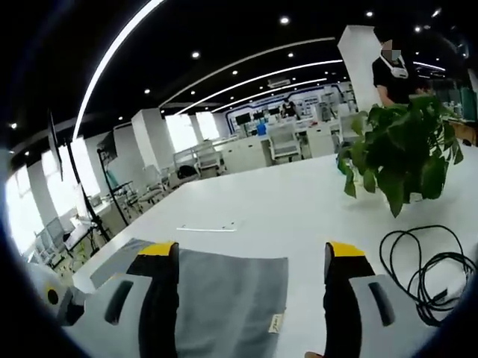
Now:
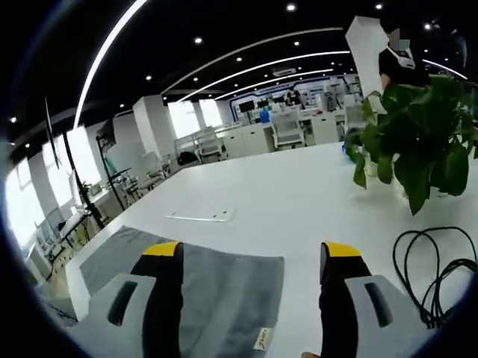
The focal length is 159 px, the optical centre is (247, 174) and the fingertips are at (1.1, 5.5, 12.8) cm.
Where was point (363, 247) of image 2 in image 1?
[361, 247]
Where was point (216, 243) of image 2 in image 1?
[227, 250]
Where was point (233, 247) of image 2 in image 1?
[243, 253]
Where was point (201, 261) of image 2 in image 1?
[215, 265]
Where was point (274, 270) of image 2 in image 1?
[280, 269]
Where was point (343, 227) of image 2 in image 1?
[337, 231]
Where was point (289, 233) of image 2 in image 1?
[291, 238]
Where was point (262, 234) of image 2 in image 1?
[267, 240]
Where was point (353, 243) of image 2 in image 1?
[355, 243]
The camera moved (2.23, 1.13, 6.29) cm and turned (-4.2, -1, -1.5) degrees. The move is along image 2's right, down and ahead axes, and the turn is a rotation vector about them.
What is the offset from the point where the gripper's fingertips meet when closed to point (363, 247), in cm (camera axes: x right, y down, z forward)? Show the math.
Match in image 1: (361, 247)
Lens distortion: too large to triangulate
Depth by eye ≈ 21.3 cm
Right of the camera ≈ 21.6 cm
Down from the camera ≈ 13.8 cm
Offset = (right, down, depth) - fingertips = (21.6, 13.8, 21.3) - (1.1, 5.5, 12.8) = (20.5, 8.3, 8.5) cm
Between the fingers? no
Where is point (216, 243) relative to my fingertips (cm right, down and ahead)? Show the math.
Match in image 1: (227, 250)
Lens distortion: small
Corrected for the turn = (227, 250) rotated by (4.2, 1, 1.5) degrees = (229, 236)
Disparity in x = 229 - 216 = 13 px
Pixels from centre = 229 - 247 = -18 px
Depth = (focal length * move right - pixels from centre * move ahead) / disparity = (159 * 2.23 - (-18) * 6.29) / 13 = (354.57 - (-113.22)) / 13 = 467.79 / 13 = 36.0 cm
Right of the camera ≈ -7.6 cm
Down from the camera ≈ 17.1 cm
Offset = (right, down, depth) - fingertips = (-7.6, 17.1, 36.0) - (1.1, 5.5, 12.8) = (-8.7, 11.6, 23.2) cm
Between the fingers? no
